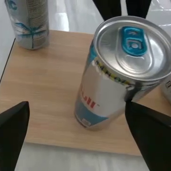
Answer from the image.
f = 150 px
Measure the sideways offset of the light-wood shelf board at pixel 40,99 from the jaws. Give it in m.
Left 0.043 m
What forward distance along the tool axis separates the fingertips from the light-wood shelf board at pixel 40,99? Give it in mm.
104 mm
